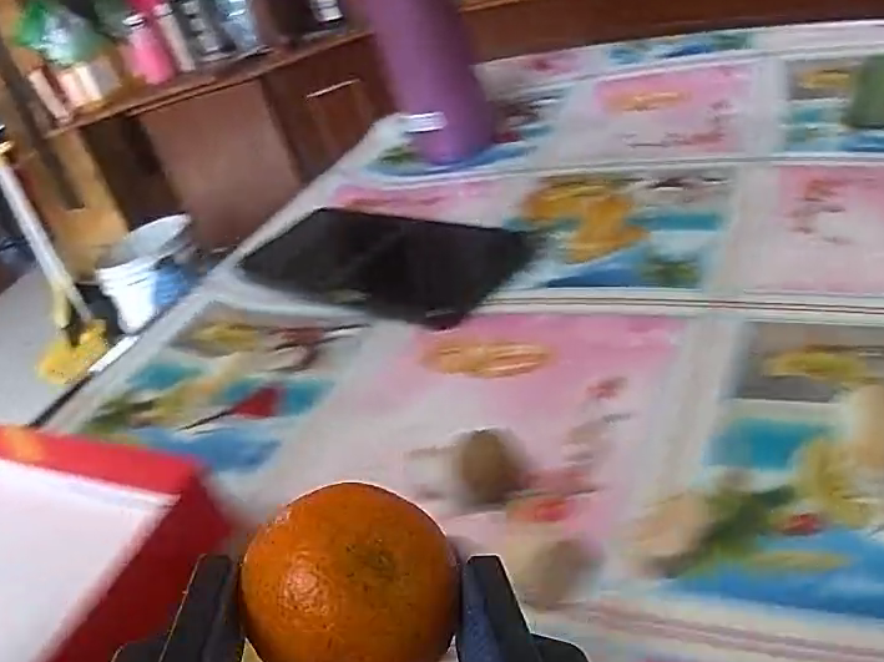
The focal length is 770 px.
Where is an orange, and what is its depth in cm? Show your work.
Pixel: (349, 584)
Endpoints: (241, 592), (456, 592)
Size in pixels = 456 - 241 = 215 px
True size: about 3.3 cm
Distance = focal length * true size / size in pixels = 770 * 3.3 / 215 = 11.8 cm
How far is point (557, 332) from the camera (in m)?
0.303
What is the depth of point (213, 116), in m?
1.580
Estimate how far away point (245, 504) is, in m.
0.288
